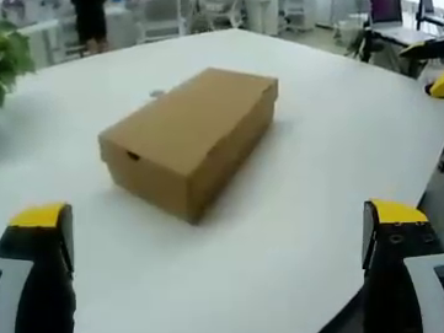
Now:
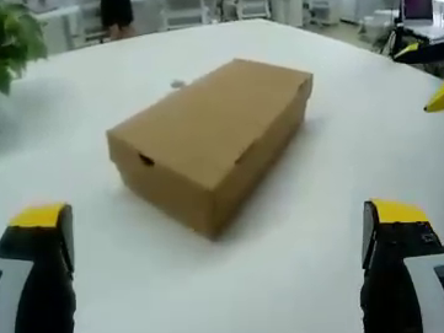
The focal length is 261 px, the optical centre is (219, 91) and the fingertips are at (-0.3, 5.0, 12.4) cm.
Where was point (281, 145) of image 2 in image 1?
[251, 141]
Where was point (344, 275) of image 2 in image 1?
[317, 255]
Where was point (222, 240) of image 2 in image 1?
[202, 224]
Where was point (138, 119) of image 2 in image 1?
[124, 124]
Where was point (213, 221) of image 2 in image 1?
[192, 206]
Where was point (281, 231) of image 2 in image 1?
[254, 215]
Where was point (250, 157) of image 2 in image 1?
[221, 151]
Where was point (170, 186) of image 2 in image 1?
[154, 177]
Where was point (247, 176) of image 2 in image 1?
[220, 166]
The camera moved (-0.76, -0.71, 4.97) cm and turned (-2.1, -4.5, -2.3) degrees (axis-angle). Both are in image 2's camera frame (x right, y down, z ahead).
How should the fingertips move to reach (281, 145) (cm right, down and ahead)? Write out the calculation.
Same point in image 1: (251, 141)
Lens distortion: too large to triangulate
Depth by eye ~ 35.7 cm
Right of the camera ~ 8.8 cm
Down from the camera ~ 7.7 cm
From the fingertips = (right, down, depth) - fingertips = (8.8, 7.7, 35.7) - (-0.3, 5.0, 12.4) = (9.1, 2.7, 23.3) cm
Between the fingers? no
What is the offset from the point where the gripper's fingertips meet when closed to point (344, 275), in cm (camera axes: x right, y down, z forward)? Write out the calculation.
Same point in image 1: (317, 255)
Lens distortion: too large to triangulate
Depth by eye ~ 19.1 cm
Right of the camera ~ 12.8 cm
Down from the camera ~ 18.7 cm
From the fingertips = (right, down, depth) - fingertips = (12.8, 18.7, 19.1) - (-0.3, 5.0, 12.4) = (13.1, 13.7, 6.7) cm
Between the fingers? no
